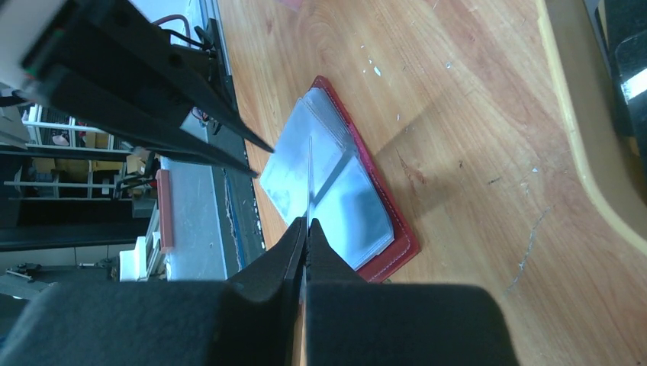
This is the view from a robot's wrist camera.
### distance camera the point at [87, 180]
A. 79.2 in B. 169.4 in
B. 169.4 in

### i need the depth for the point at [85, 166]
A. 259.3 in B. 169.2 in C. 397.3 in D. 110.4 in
B. 169.2 in

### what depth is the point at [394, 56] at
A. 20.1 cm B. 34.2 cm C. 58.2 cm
A. 20.1 cm

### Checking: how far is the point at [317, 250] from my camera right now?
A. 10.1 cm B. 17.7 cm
A. 10.1 cm

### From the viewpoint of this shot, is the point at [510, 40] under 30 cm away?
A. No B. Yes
B. Yes

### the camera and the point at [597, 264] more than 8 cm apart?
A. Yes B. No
A. Yes

